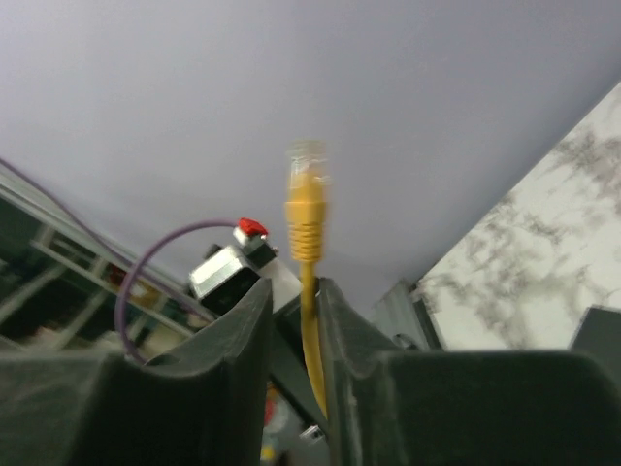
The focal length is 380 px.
Input: Say the depth of pixel <456, 173>.
Output: 72.4 centimeters
Input: What's the length of the vector from pixel <332, 193> to pixel <473, 257>?
Output: 28.2 centimeters
Input: Let me know the depth of pixel <332, 193>.
Output: 74.5 centimeters
Input: how far away is pixel <43, 256> from the camera in this shot
Output: 256.0 centimeters
Input: So how far away from us is pixel <487, 130> in this picture?
Output: 69.1 centimeters
